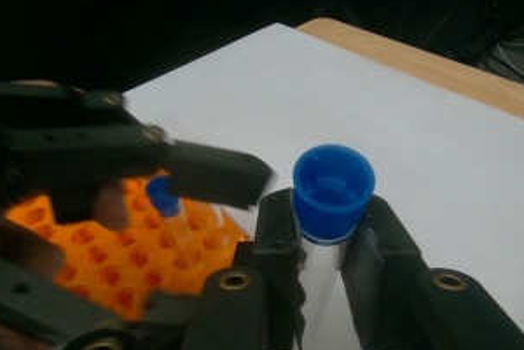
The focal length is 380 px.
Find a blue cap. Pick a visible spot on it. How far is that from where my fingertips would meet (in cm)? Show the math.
Where the fingertips would meet: pixel (312, 224), depth ≈ 11.2 cm
Blue cap: pixel (334, 193), depth ≈ 8.9 cm
Ahead = object depth - fingertip depth = 8.9 - 11.2 = -2.3 cm
Right of the fingertips ≈ 0.3 cm
Down from the fingertips ≈ -0.9 cm
Total distance = √(ahead² + right² + down²) = √((-2.3)² + 0.3² + (-0.9)²) = 2.5 cm
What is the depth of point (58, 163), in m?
0.122
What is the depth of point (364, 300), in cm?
8.3
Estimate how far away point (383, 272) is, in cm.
7.5
